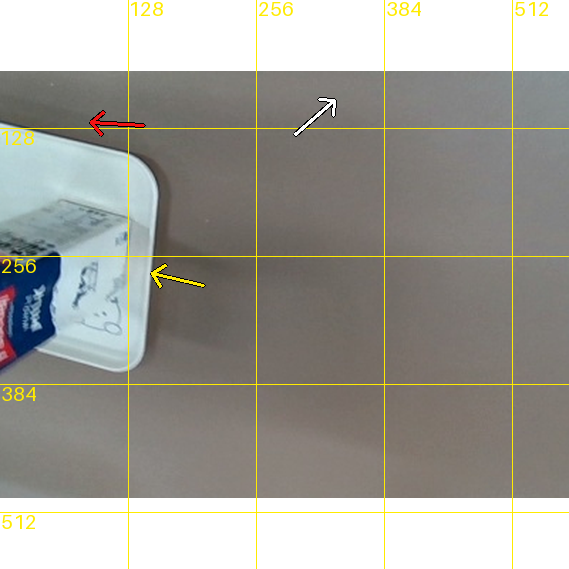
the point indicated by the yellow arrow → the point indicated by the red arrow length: 14.1 centimetres
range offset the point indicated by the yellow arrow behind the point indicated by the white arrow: 8.7 centimetres
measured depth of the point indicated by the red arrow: 49.1 centimetres
